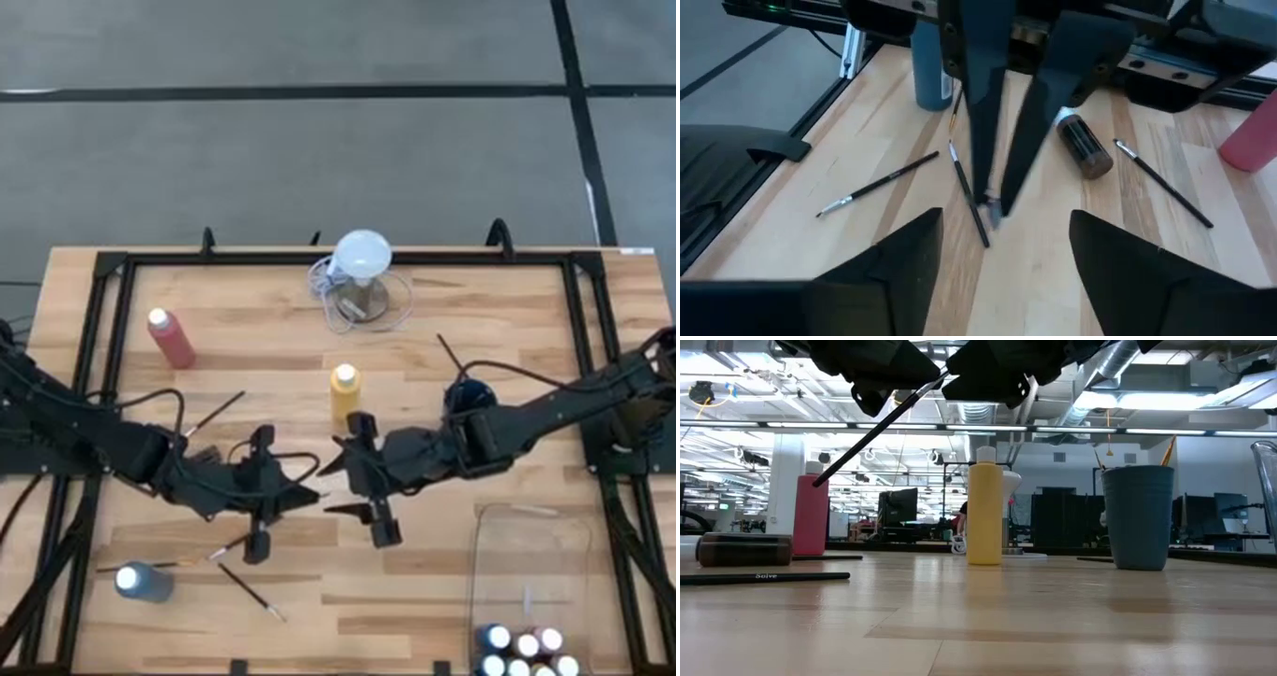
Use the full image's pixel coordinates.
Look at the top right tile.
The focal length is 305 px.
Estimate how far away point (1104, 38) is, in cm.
10.8
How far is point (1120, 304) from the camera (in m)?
0.076
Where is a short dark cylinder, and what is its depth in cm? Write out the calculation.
Position in the image: (1085, 149)
Edges: (1072, 154), (1096, 137)
Apparent size = √((1096 - 1072)² + (154 - 137)²) = 29 px
Actual size ≈ 3.2 cm
Distance from the camera = focal length × actual size / apparent size = 305 × 3.2 / 29 = 33.7 cm
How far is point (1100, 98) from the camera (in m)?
0.443
